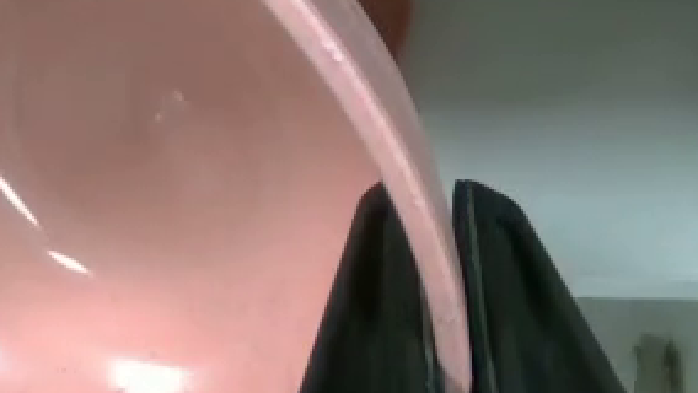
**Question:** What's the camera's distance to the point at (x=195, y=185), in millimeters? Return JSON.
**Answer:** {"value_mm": 149}

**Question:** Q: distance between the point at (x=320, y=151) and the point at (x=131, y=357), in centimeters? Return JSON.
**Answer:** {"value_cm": 7}

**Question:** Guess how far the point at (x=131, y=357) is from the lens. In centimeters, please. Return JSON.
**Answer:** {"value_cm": 16}

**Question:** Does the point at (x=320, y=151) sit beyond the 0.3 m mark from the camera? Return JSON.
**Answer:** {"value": false}

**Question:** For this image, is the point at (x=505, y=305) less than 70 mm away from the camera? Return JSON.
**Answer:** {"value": false}

